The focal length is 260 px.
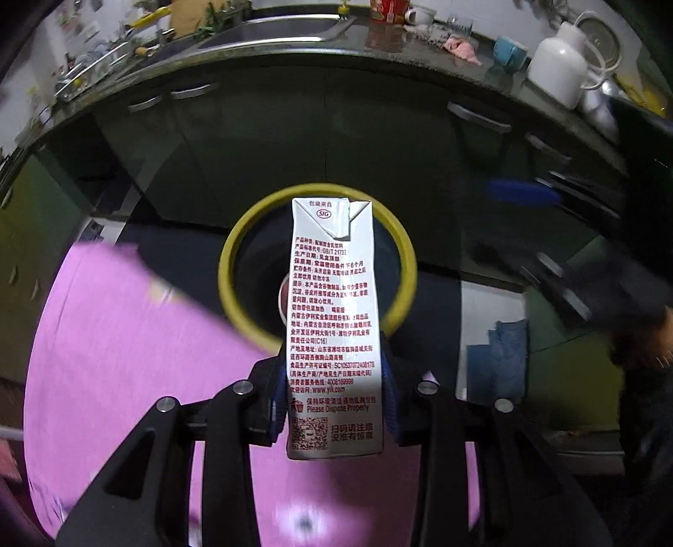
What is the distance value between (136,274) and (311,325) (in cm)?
25.2

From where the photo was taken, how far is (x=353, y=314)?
0.330 ft

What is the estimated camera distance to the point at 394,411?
7.1cm

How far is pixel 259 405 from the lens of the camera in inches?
2.77

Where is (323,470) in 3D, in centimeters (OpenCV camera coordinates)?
(-0.8, 15.7, 16.6)

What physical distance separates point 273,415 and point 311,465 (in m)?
0.150

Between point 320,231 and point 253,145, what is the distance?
592 mm

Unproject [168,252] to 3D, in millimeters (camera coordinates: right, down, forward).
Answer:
(-778, -112, 1042)

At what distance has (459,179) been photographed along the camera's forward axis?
54.4 cm

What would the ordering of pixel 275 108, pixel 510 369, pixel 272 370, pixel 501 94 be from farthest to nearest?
pixel 510 369 → pixel 275 108 → pixel 501 94 → pixel 272 370

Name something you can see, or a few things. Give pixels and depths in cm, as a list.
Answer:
- bin [236,248]: 30.5 cm
- carton [332,319]: 9.9 cm
- table [125,358]: 19.1 cm

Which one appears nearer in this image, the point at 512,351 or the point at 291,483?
the point at 291,483

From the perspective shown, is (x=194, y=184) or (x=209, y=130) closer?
(x=209, y=130)

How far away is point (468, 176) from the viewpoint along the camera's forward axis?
1.734 feet

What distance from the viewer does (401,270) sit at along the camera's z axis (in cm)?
29.8

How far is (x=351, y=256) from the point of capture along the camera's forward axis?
0.108 m

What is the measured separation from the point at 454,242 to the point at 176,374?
834mm

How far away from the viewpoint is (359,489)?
0.159 meters
